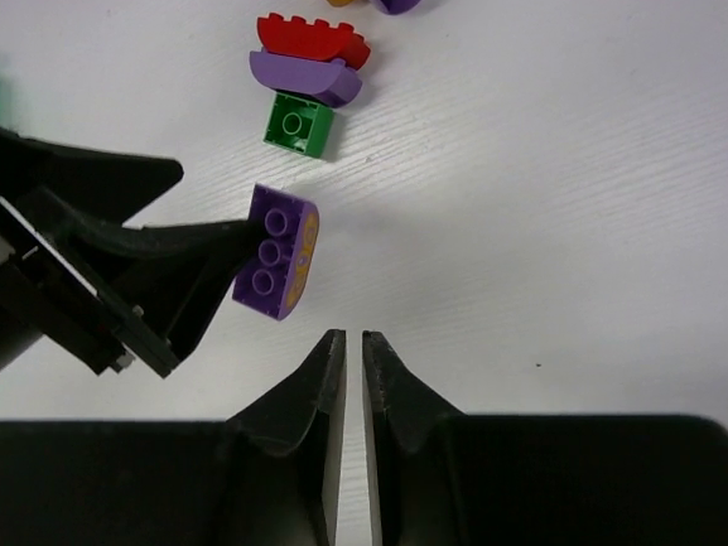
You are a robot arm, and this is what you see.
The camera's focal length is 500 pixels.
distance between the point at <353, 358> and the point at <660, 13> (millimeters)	249
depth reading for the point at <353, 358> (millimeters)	319
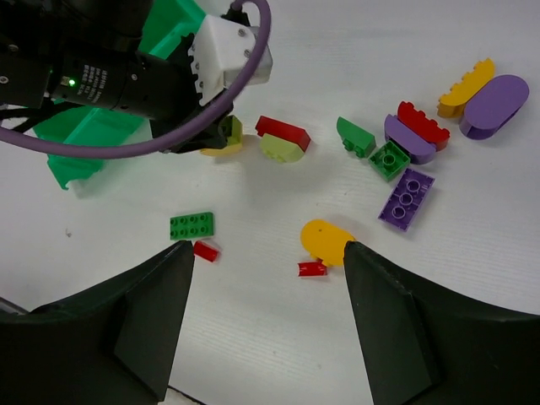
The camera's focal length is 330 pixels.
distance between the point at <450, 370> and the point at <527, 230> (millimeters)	339
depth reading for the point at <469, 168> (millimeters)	349
